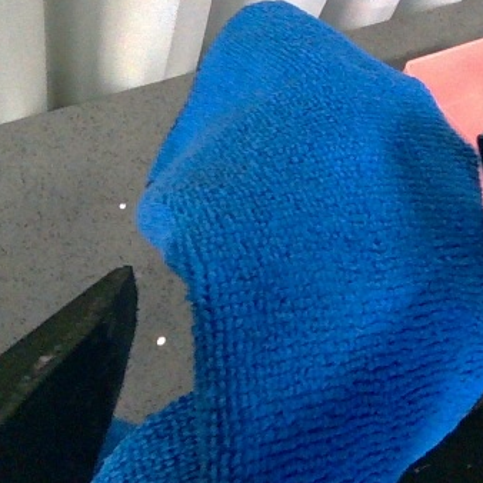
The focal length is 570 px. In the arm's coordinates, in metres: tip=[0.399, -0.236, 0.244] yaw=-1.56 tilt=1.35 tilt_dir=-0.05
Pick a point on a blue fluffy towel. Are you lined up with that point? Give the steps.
Blue fluffy towel: pixel (313, 206)
Where the gripper would land if it went straight down: (352, 306)
Gap right in the picture: about -0.009 m
Gap up in the picture: about 0.020 m
Picture right, in the arm's axes = (cos(yaw), sin(yaw)) = (cos(-1.56), sin(-1.56)) = (0.011, -1.000)
Picture up, in the arm's axes = (-sin(yaw), cos(yaw)) = (1.000, 0.011)
Move = gap right * picture right + gap up * picture up = -0.009 * (0.011, -1.000) + 0.020 * (1.000, 0.011) = (0.020, 0.009) m
Target = tip + move = (0.399, -0.236) + (0.020, 0.009) = (0.419, -0.227) m
Length of the move = sqrt(0.020^2 + 0.009^2) = 0.022 m
Lined up (within 0.02 m)? 0.022 >= 0.02, so no
